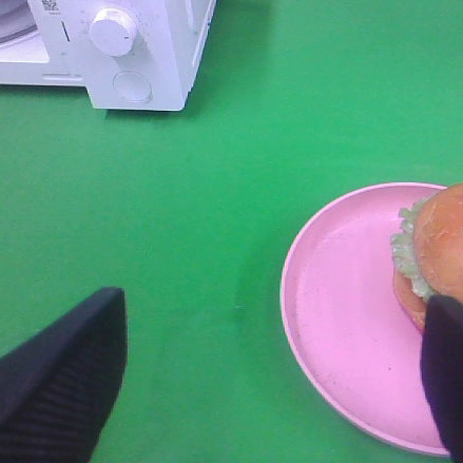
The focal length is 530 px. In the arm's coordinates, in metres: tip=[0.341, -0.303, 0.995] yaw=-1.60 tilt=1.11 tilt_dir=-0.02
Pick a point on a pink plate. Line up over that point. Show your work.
Pink plate: at (353, 341)
Going straight down, the gripper lands: below the picture
Offset right in the picture: about 0.052 m
Offset up in the picture: about 0.111 m
Picture right, in the arm's axes = (cos(yaw), sin(yaw)) = (cos(-1.60), sin(-1.60)) = (-0.029, -1.000)
Picture up, in the arm's axes = (-sin(yaw), cos(yaw)) = (1.000, -0.029)
Move = offset right * picture right + offset up * picture up = 0.052 * (-0.029, -1.000) + 0.111 * (1.000, -0.029) = (0.109, -0.055) m
Goal = tip + move = (0.341, -0.303) + (0.109, -0.055) = (0.450, -0.358) m
Length of the move = sqrt(0.109^2 + (-0.055)^2) = 0.122 m
Already lined up (within 0.02 m)? 0.122 >= 0.02, so no
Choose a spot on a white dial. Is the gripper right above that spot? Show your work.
White dial: at (114, 27)
Going straight down, the gripper lands: below the picture
Offset right in the picture: about -0.133 m
Offset up in the picture: about 0.336 m
Picture right, in the arm's axes = (cos(yaw), sin(yaw)) = (cos(-1.60), sin(-1.60)) = (-0.029, -1.000)
Picture up, in the arm's axes = (-sin(yaw), cos(yaw)) = (1.000, -0.029)
Move = offset right * picture right + offset up * picture up = -0.133 * (-0.029, -1.000) + 0.336 * (1.000, -0.029) = (0.340, 0.123) m
Goal = tip + move = (0.341, -0.303) + (0.340, 0.123) = (0.681, -0.180) m
Length of the move = sqrt(0.340^2 + 0.123^2) = 0.362 m
Lined up (within 0.02 m)? 0.362 >= 0.02, so no
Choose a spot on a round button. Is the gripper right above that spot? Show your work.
Round button: at (130, 83)
Going straight down, the gripper lands: below the picture
Offset right in the picture: about -0.137 m
Offset up in the picture: about 0.353 m
Picture right, in the arm's axes = (cos(yaw), sin(yaw)) = (cos(-1.60), sin(-1.60)) = (-0.029, -1.000)
Picture up, in the arm's axes = (-sin(yaw), cos(yaw)) = (1.000, -0.029)
Move = offset right * picture right + offset up * picture up = -0.137 * (-0.029, -1.000) + 0.353 * (1.000, -0.029) = (0.357, 0.127) m
Goal = tip + move = (0.341, -0.303) + (0.357, 0.127) = (0.698, -0.176) m
Length of the move = sqrt(0.357^2 + 0.127^2) = 0.379 m
Lined up (within 0.02 m)? 0.379 >= 0.02, so no
